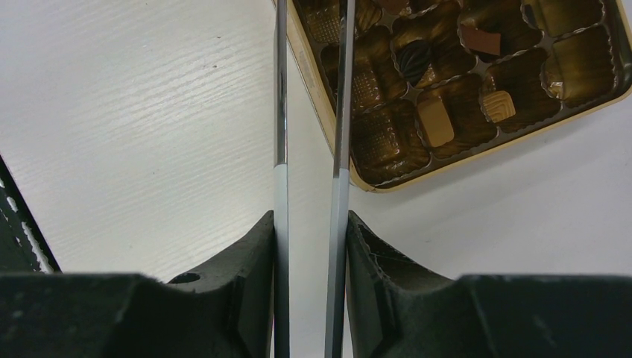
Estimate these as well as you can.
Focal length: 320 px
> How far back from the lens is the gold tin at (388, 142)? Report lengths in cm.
It's about 22.9 centimetres away.
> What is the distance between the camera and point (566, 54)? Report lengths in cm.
Roughly 21.0 centimetres from the viewpoint.
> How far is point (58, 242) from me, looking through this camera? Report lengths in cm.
Roughly 22.7 centimetres.
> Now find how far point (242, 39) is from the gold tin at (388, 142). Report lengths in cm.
Somewhere around 12.7 centimetres.
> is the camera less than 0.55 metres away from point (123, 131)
Yes
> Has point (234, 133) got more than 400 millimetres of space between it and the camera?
No
